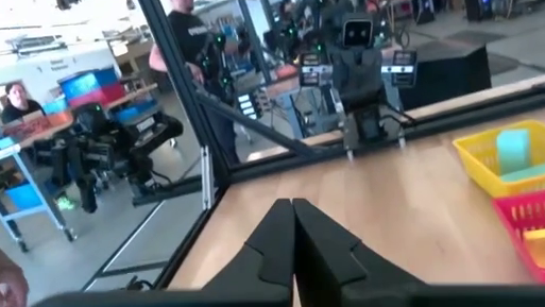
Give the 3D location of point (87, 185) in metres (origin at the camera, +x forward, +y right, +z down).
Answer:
(0.760, -0.420, 0.072)

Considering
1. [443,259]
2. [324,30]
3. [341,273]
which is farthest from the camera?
[324,30]

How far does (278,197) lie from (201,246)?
179 mm

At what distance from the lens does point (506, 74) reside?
126.43 inches

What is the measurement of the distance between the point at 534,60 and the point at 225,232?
155.37 inches

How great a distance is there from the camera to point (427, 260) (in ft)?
1.304

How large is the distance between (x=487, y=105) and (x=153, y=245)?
2.372m

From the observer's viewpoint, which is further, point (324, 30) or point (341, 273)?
point (324, 30)

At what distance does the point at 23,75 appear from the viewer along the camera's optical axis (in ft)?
13.602

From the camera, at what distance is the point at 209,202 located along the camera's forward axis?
748mm

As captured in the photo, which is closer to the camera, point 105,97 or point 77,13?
point 105,97

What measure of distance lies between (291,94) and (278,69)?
31.7cm

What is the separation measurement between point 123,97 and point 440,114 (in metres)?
4.092

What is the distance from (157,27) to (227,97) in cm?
144.7

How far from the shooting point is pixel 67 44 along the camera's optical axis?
4.349 m

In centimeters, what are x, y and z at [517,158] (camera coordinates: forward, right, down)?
(44.8, 31.7, 0.7)

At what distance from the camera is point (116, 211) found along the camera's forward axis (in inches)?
135.45

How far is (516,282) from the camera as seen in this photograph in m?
0.333

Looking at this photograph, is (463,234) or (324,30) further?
(324,30)

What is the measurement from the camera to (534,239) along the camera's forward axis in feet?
1.045

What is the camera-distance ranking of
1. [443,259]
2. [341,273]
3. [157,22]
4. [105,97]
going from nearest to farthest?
1. [341,273]
2. [443,259]
3. [157,22]
4. [105,97]

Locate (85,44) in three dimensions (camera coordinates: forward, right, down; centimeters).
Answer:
(444.9, -248.3, -145.1)

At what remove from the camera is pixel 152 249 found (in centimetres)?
248.1
